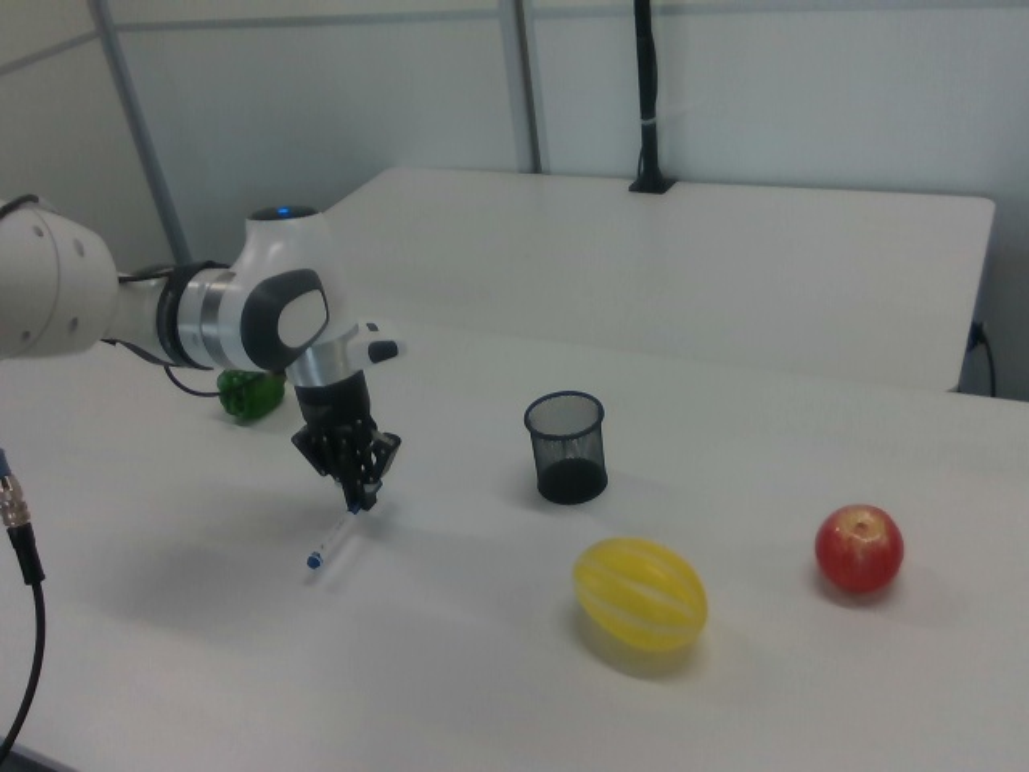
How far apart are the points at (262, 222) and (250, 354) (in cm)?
13.3
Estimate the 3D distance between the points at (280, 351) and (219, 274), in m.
0.094
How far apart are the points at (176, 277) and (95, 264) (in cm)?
22.4
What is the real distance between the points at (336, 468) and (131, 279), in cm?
31.1
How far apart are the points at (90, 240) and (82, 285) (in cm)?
4.0
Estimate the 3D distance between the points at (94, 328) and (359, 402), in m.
0.365
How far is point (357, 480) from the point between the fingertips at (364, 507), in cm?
5.2
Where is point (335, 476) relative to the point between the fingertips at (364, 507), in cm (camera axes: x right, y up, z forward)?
-2.9, 3.8, -2.5
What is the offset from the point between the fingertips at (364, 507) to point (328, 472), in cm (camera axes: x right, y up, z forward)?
-3.7, 4.3, -2.1
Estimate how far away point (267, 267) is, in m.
0.899
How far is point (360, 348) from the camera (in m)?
1.005
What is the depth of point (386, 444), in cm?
105.3
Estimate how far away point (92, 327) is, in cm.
70.2
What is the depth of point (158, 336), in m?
0.911
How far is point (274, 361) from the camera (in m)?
0.898
